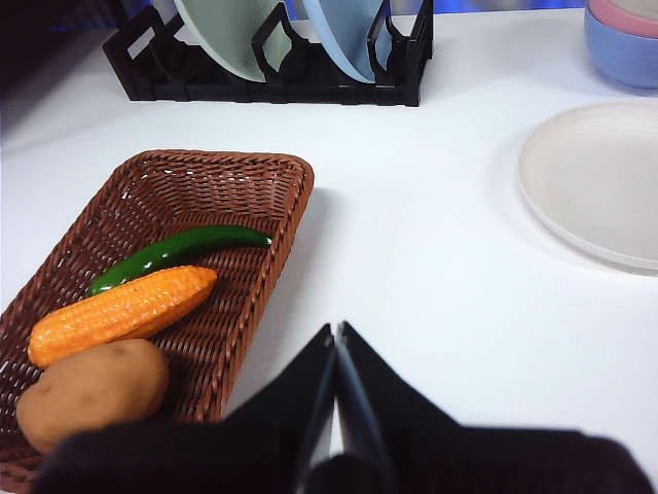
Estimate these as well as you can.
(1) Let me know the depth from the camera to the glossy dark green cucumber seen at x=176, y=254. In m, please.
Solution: 0.392 m
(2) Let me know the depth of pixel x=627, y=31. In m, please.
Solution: 0.445 m
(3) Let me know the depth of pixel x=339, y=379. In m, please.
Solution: 0.114 m
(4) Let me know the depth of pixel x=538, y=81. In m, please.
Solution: 0.553 m
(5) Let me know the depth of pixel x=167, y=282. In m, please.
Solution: 0.351 m
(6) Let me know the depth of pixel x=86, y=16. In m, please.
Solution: 0.856 m
